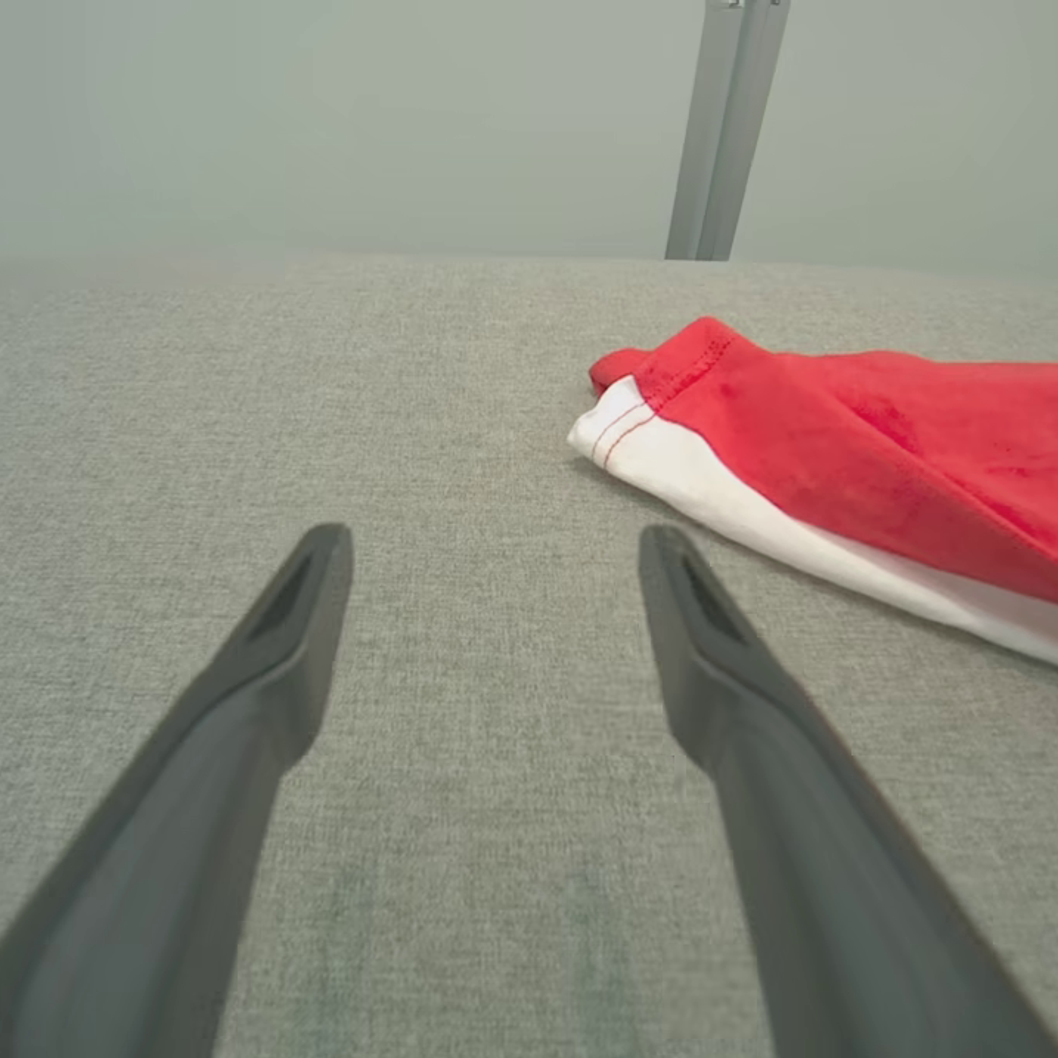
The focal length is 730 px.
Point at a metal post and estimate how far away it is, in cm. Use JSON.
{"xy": [740, 49], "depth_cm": 58.4}
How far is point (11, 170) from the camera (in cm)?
61.9
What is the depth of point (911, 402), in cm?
20.5
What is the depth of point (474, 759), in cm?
16.1
